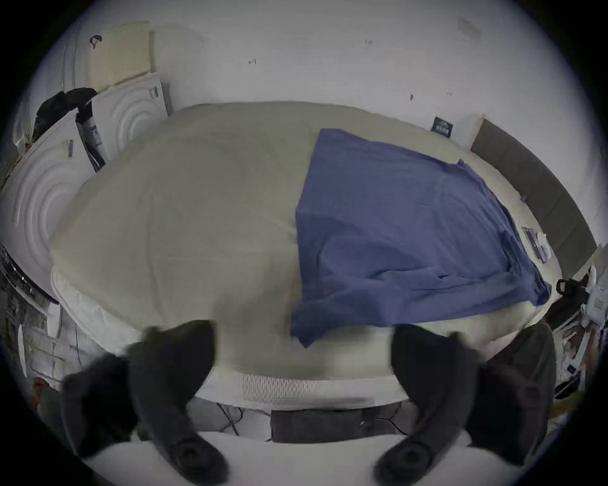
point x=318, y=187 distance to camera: 273 mm
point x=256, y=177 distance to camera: 280 mm
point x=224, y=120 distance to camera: 507 mm
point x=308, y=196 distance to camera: 257 mm
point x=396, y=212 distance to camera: 249 mm
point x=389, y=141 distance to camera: 470 mm
